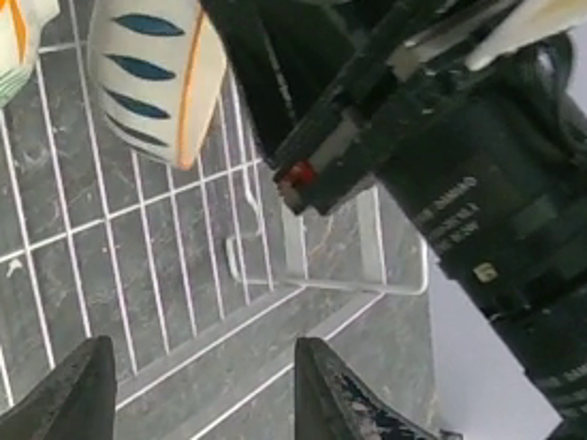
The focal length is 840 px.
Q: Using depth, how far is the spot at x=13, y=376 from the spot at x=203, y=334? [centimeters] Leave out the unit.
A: 16
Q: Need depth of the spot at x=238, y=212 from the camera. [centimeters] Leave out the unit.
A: 58
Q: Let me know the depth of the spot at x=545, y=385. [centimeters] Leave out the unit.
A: 24
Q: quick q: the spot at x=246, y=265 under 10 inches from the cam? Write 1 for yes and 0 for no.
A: 0
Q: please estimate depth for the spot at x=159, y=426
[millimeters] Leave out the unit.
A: 509
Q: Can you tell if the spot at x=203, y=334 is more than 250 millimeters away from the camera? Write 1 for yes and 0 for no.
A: 1
